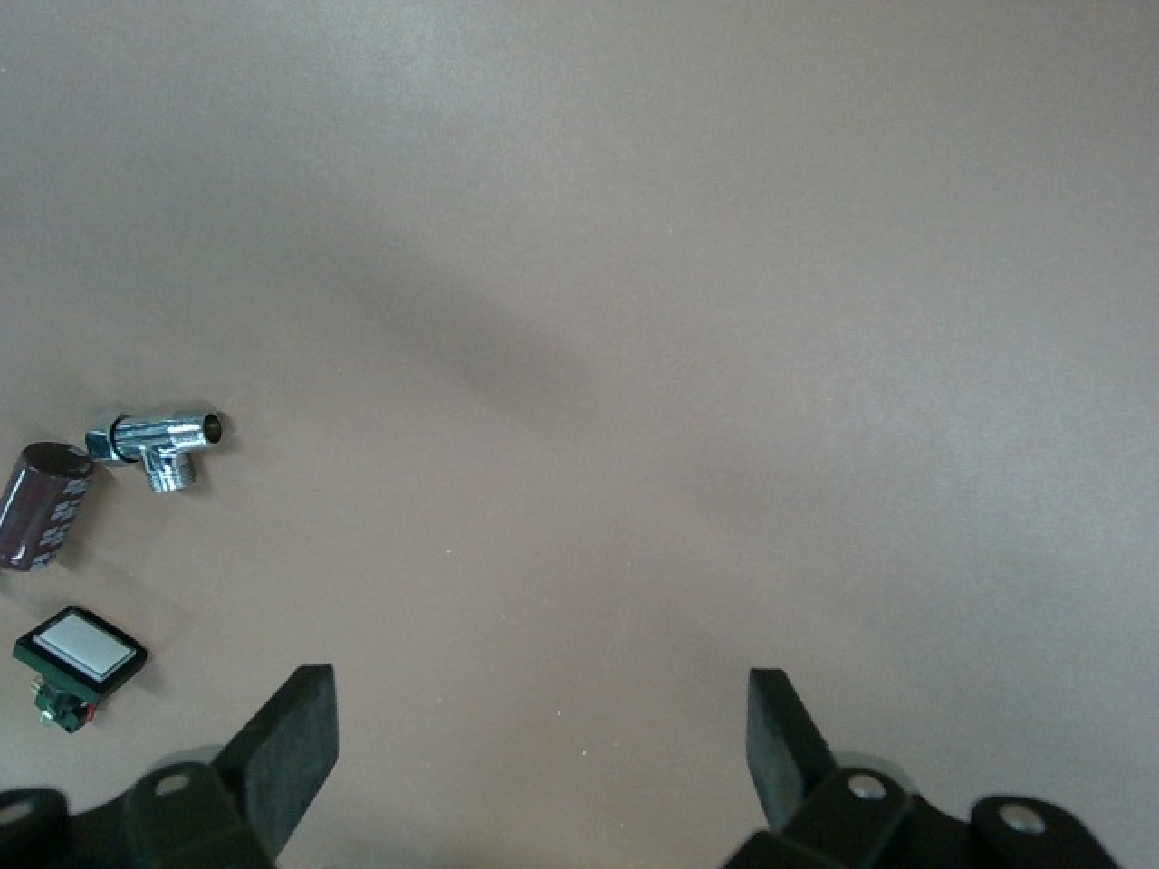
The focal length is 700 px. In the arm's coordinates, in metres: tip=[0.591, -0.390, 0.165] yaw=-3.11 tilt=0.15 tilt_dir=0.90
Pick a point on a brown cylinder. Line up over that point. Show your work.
Brown cylinder: at (42, 509)
Where the gripper would land: (597, 502)
Gap right in the picture ≈ -0.269 m
Gap up in the picture ≈ 0.000 m
Picture right, in the arm's axes = (cos(yaw), sin(yaw)) = (cos(-3.11), sin(-3.11)) = (-1.000, -0.032)
Picture up, in the arm's axes = (-sin(yaw), cos(yaw)) = (0.032, -1.000)
Move = gap right · picture right + gap up · picture up = -0.269 · (-1.000, -0.032) + 0.000 · (0.032, -1.000) = (0.269, 0.009) m
New position = tip + move = (0.591, -0.390) + (0.269, 0.009) = (0.860, -0.381) m
Length of the move = √(0.269² + 0.009²) = 0.269 m
Lined up before moving (within 0.02 m)? 0.269 ≥ 0.02, so no
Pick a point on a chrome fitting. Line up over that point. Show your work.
Chrome fitting: at (158, 446)
Where the gripper would land: (597, 502)
Gap right in the picture ≈ -0.205 m
Gap up in the picture ≈ 0.030 m
Picture right, in the arm's axes = (cos(yaw), sin(yaw)) = (cos(-3.11), sin(-3.11)) = (-1.000, -0.032)
Picture up, in the arm's axes = (-sin(yaw), cos(yaw)) = (0.032, -1.000)
Move = gap right · picture right + gap up · picture up = -0.205 · (-1.000, -0.032) + 0.030 · (0.032, -1.000) = (0.206, -0.023) m
New position = tip + move = (0.591, -0.390) + (0.206, -0.023) = (0.797, -0.413) m
Length of the move = √(0.206² + (-0.023)²) = 0.207 m
Lined up before moving (within 0.02 m)? 0.207 ≥ 0.02, so no
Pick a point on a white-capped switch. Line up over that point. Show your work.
White-capped switch: at (78, 654)
Where the gripper would land: (597, 502)
Gap right in the picture ≈ -0.265 m
Gap up in the picture ≈ -0.079 m
Picture right, in the arm's axes = (cos(yaw), sin(yaw)) = (cos(-3.11), sin(-3.11)) = (-1.000, -0.032)
Picture up, in the arm's axes = (-sin(yaw), cos(yaw)) = (0.032, -1.000)
Move = gap right · picture right + gap up · picture up = -0.265 · (-1.000, -0.032) + (-0.079) · (0.032, -1.000) = (0.262, 0.087) m
New position = tip + move = (0.591, -0.390) + (0.262, 0.087) = (0.853, -0.303) m
Length of the move = √(0.262² + 0.087²) = 0.276 m
Lined up before moving (within 0.02 m)? 0.276 ≥ 0.02, so no
